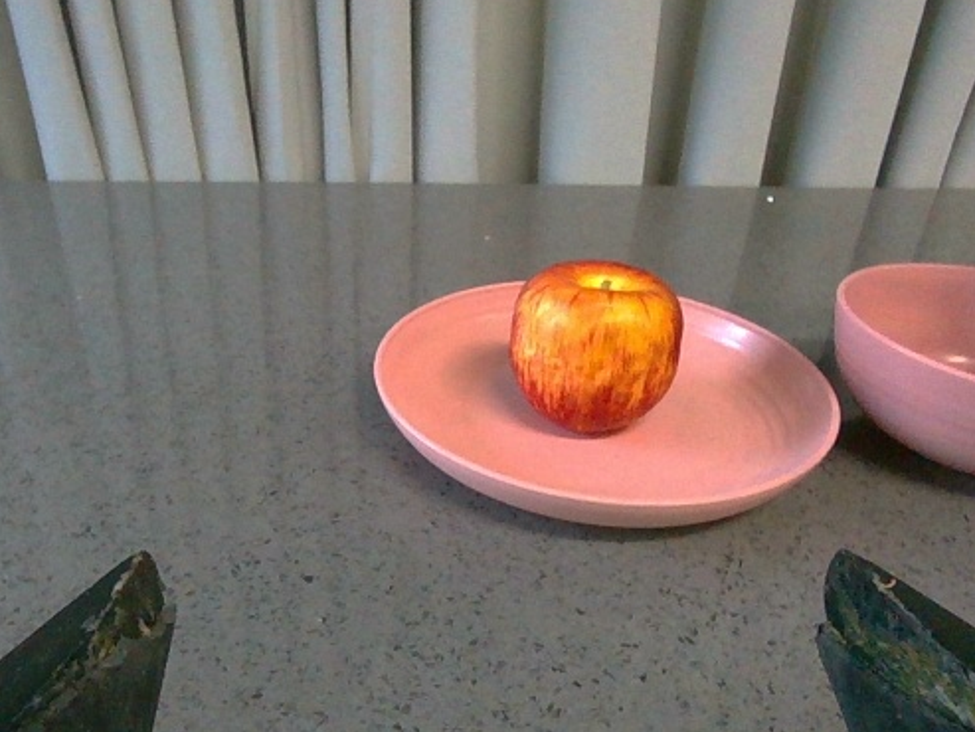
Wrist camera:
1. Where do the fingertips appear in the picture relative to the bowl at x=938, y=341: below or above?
Below
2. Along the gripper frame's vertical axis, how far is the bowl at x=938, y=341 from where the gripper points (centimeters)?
Down 9.5 cm
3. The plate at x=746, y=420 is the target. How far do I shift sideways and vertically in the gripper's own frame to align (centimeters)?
Right 13.9 cm, down 11.2 cm
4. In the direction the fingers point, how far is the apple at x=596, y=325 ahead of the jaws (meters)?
0.198 m
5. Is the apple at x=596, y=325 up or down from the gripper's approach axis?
Down
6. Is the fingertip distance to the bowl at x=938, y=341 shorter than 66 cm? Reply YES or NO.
YES
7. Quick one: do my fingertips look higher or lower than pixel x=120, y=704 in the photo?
Higher
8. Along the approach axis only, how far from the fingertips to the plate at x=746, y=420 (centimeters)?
21.6 cm
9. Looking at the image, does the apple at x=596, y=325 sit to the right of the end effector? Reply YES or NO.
YES
